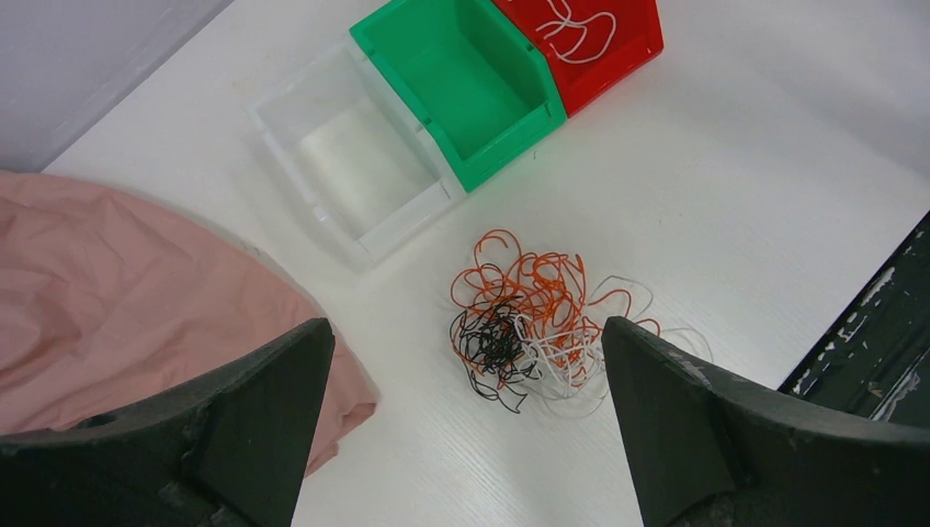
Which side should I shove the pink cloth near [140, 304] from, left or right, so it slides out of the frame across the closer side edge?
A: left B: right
B

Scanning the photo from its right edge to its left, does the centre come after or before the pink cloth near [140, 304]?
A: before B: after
A

